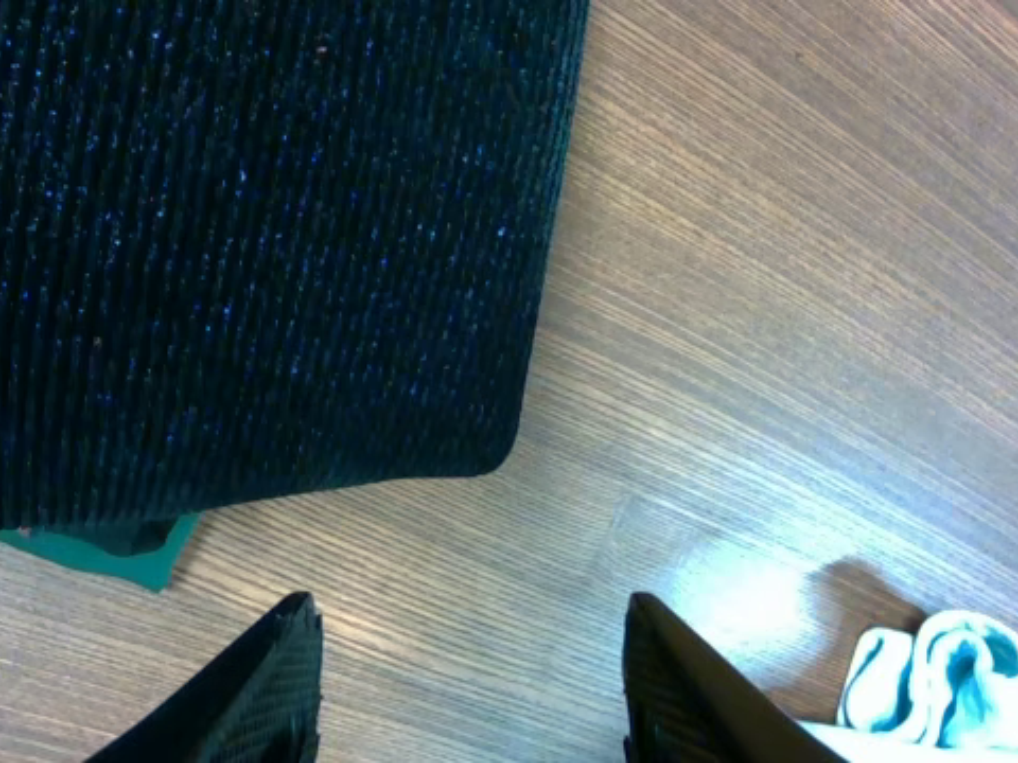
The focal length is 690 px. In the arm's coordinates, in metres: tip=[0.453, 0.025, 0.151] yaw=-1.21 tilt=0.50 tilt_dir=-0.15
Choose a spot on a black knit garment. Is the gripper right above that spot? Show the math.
Black knit garment: at (177, 210)
Going straight down, the gripper lands at: (358, 463)
Error right in the image ≈ -0.041 m
Error up in the image ≈ 0.059 m
Image right, in the arm's axes = (cos(yaw), sin(yaw)) = (cos(-1.21), sin(-1.21)) = (0.353, -0.936)
Image up, in the arm's axes = (-sin(yaw), cos(yaw)) = (0.936, 0.353)
Move = error right * image right + error up * image up = -0.041 * (0.353, -0.936) + 0.059 * (0.936, 0.353) = (0.041, 0.059) m
New position = tip + move = (0.453, 0.025) + (0.041, 0.059) = (0.494, 0.084) m
Length of the move = sqrt(0.041^2 + 0.059^2) = 0.072 m
Lined up (within 0.02 m)? 0.072 >= 0.02, so no
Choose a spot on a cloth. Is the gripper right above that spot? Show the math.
Cloth: at (940, 687)
Going straight down, the gripper lands at: (358, 463)
Error right in the image ≈ 0.279 m
Error up in the image ≈ -0.117 m
Image right, in the arm's axes = (cos(yaw), sin(yaw)) = (cos(-1.21), sin(-1.21)) = (0.353, -0.936)
Image up, in the arm's axes = (-sin(yaw), cos(yaw)) = (0.936, 0.353)
Move = error right * image right + error up * image up = 0.279 * (0.353, -0.936) + (-0.117) * (0.936, 0.353) = (-0.011, -0.302) m
New position = tip + move = (0.453, 0.025) + (-0.011, -0.302) = (0.442, -0.277) m
Length of the move = sqrt((-0.011)^2 + (-0.302)^2) = 0.302 m
Lined up (within 0.02 m)? 0.302 >= 0.02, so no
